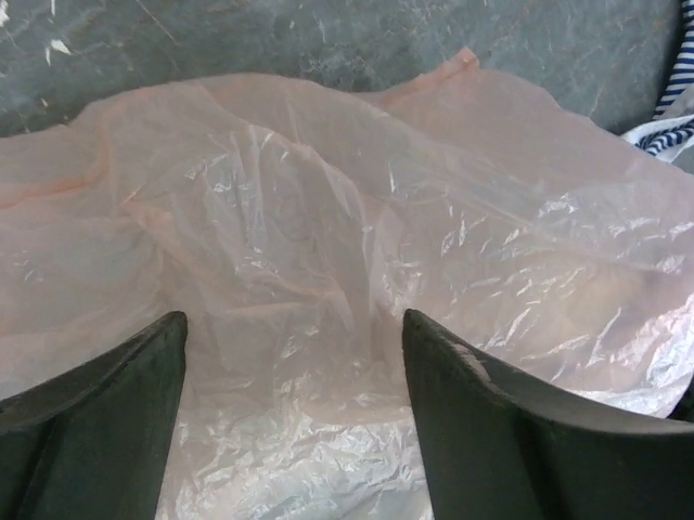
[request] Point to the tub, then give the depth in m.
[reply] The camera can't see the tub from here.
[request] Where in the image can you see the trash bag?
[reply] (x=287, y=195)
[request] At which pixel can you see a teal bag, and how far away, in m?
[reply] I'd need a view that shows the teal bag, and this one doesn't.
